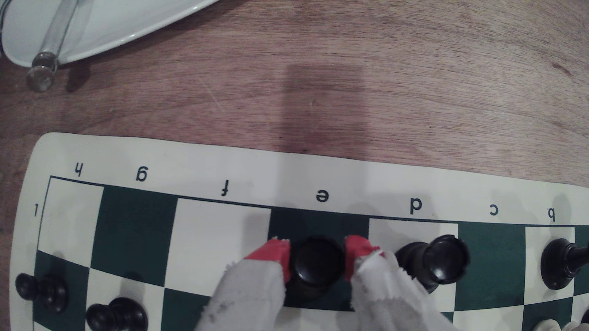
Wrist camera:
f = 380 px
measured depth of the dark green square at (318, 224)	14.0cm
depth at pixel (560, 208)	14.6cm
est. distance pixel (174, 220) to the dark green square at (318, 224)	5.6cm
Euclidean pixel (76, 152)–pixel (47, 302)	7.4cm
pixel (486, 254) to pixel (153, 203) straight line	13.7cm
